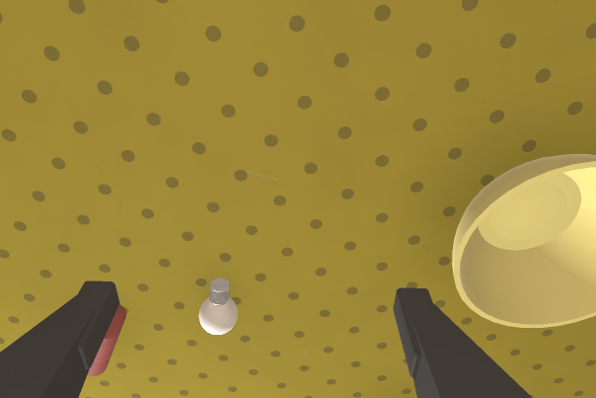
what's the forward distance to the bowl located at 531,245 from the fingertips along the approach axis
(Unit: m) No need to be exact. Answer: 0.10
Determine whether the bulb located at 218,308 is within 0.1 m of the end-effector fingertips. Answer: no
how far left or right do the fingers have to go to be in line with the bowl located at 531,245
(Unit: m) No need to be exact. Use signs: + is left. Answer: -0.15
With 0.2 m more along my pointing direction, would I still be short of point 572,83? Answer: no
